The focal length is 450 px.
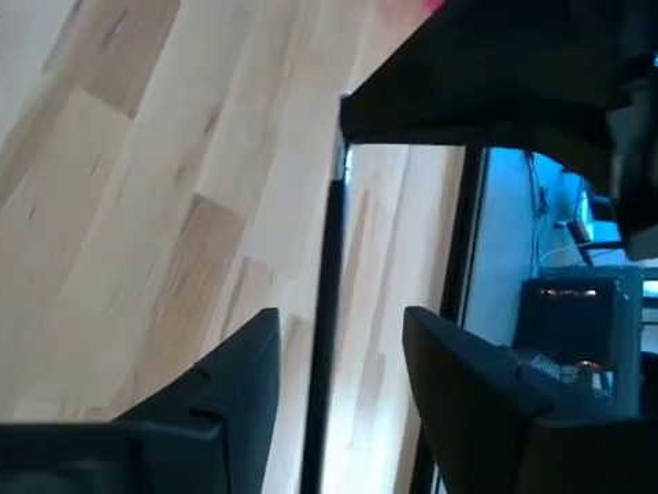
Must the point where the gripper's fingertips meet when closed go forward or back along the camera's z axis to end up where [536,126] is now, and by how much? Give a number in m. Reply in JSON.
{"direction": "forward", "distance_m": 0.018}

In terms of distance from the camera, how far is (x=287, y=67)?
29.7 cm

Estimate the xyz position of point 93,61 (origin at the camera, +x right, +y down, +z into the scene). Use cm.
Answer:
(-11.3, -8.9, 20.6)

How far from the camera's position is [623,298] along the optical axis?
242.8cm

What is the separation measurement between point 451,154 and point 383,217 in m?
0.137

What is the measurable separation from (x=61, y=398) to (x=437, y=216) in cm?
34.4

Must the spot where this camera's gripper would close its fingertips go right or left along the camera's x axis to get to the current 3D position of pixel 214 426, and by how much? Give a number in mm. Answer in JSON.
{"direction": "left", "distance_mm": 20}

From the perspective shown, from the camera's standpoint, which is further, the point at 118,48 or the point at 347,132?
the point at 118,48

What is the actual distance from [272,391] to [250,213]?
18.9cm

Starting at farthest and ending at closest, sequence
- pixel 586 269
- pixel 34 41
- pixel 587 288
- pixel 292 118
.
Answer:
pixel 586 269 → pixel 587 288 → pixel 292 118 → pixel 34 41

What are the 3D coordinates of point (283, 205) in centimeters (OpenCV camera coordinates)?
(-3.0, -2.7, 29.2)

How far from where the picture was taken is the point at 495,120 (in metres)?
0.129

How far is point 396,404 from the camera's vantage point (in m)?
0.376

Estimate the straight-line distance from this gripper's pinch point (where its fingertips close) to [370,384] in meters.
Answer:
0.260

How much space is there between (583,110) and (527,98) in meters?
0.014

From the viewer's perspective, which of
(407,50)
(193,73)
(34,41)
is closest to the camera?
(407,50)

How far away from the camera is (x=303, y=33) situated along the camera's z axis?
309mm

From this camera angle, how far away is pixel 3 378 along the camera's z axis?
177 mm

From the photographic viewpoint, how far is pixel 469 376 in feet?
0.245

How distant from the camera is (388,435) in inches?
14.43

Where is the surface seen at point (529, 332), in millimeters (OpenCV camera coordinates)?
(1160, 496, 2625)

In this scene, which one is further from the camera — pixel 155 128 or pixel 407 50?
pixel 155 128

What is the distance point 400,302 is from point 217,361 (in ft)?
1.059

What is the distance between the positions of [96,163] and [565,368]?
272.2 cm

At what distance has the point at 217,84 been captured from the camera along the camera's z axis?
25.7 centimetres

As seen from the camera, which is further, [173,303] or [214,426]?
[173,303]

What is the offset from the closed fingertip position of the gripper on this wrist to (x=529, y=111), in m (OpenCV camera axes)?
(0.049, -0.056, 0.014)
